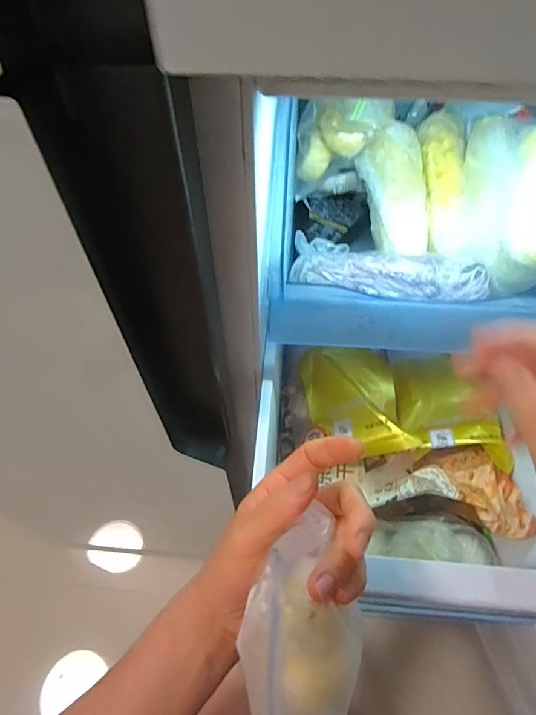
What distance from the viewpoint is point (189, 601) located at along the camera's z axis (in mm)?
276

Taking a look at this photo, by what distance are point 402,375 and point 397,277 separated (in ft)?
0.541

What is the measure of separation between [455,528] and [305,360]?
0.801 ft

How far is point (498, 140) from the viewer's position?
39.8 cm

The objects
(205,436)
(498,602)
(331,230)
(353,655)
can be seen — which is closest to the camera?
(353,655)

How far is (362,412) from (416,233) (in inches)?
7.69

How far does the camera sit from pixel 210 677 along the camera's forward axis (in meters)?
0.275

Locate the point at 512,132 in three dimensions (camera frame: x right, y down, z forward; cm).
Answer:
(22.7, -20.8, 39.1)

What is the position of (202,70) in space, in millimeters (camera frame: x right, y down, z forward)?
(-23, -103, 151)

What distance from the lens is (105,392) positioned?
104.4cm

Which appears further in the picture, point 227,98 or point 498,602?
point 498,602

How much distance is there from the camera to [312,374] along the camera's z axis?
0.515m

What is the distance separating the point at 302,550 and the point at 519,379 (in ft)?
0.504

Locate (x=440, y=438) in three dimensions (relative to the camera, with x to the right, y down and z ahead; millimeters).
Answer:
(182, 85, 446)

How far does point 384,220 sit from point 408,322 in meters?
0.118

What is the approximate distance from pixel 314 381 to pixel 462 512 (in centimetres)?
22.7

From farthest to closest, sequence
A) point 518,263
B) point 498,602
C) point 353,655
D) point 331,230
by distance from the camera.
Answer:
point 331,230 > point 518,263 > point 498,602 > point 353,655

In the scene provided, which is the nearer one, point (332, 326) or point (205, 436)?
point (332, 326)

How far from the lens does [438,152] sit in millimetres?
440

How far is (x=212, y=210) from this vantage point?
272mm

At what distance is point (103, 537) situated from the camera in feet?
3.798

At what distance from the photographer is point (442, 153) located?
43.9 cm

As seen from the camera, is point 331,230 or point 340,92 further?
point 331,230
